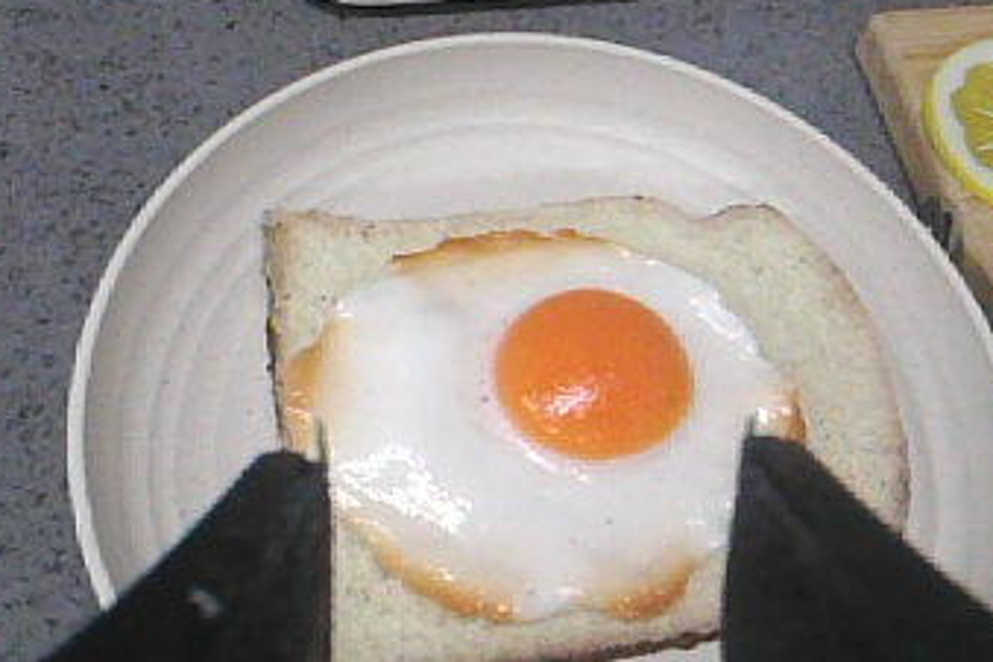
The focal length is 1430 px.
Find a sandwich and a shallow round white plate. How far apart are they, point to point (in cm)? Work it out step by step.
Sandwich: at (569, 432), depth ≈ 29.3 cm
Shallow round white plate: at (171, 440), depth ≈ 30.0 cm
Gap in the image plane ≈ 8.3 cm
Depth gap = 30.0 - 29.3 = 0.7 cm
Straight-line distance = √(gap in the image plane² + depth gap²) = √(8.3² + 0.7²) = 8.3 cm
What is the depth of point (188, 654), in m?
0.082
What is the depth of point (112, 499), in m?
0.278
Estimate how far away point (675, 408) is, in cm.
30.0
